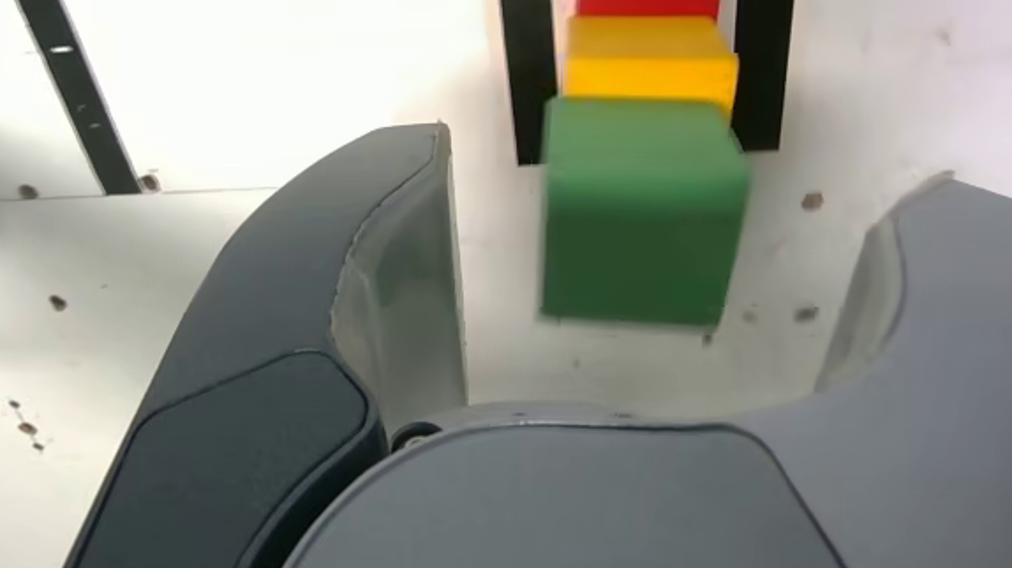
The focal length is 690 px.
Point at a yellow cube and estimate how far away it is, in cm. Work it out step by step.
Pixel: (621, 57)
Endpoints: (568, 48), (738, 69)
Span in the image = sqrt((738 - 568)^2 + (69 - 48)^2) = 171 px
True span: about 4.2 cm
Distance = focal length * true span / span in the image = 690 * 4.2 / 171 = 16.9 cm
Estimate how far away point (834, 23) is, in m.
0.228
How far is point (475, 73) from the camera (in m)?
0.257
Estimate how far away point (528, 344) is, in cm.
31.9
